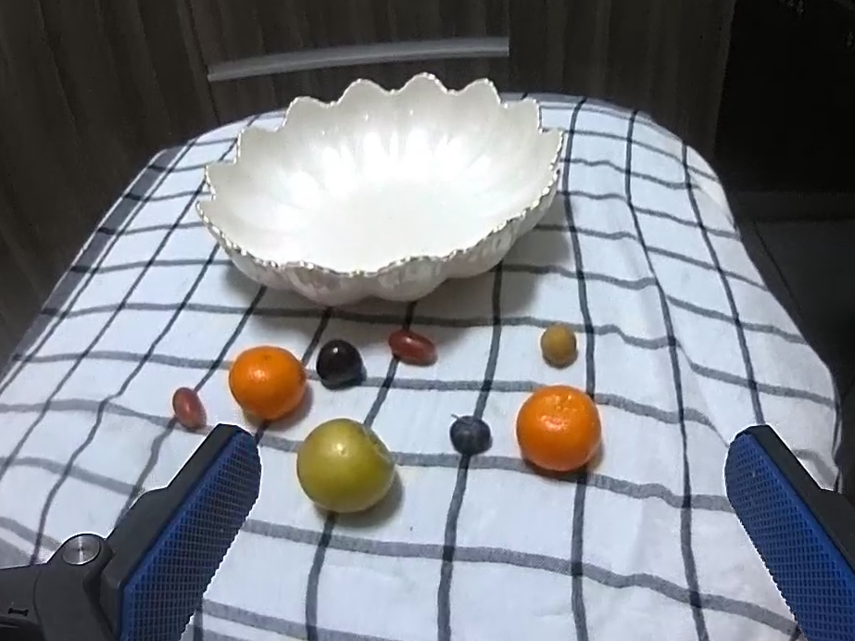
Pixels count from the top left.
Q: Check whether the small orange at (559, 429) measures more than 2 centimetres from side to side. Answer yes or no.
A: Yes
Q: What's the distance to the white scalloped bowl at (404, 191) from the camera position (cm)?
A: 48.3 centimetres
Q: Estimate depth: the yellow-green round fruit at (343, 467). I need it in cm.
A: 24.2 centimetres
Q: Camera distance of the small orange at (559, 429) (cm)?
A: 26.6 centimetres
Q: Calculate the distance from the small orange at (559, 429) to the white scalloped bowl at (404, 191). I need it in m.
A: 0.280 metres
